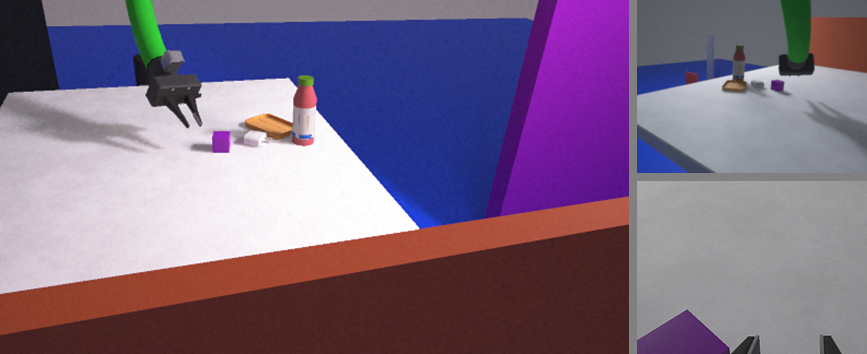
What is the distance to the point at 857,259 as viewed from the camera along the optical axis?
0.232 meters

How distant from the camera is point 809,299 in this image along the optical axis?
202 millimetres

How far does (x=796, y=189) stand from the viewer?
0.316 metres

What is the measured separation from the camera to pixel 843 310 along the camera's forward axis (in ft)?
0.637

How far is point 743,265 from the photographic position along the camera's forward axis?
23.0 cm

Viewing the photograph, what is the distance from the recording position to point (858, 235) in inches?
10.10

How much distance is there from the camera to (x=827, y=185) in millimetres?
325
